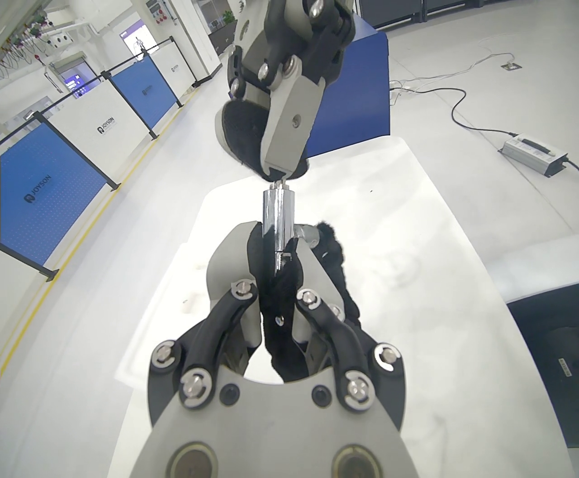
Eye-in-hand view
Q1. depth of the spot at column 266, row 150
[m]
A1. approx. 0.11 metres

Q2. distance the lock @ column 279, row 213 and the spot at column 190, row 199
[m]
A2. approx. 2.09 metres

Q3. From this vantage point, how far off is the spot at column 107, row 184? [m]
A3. approx. 2.96 metres

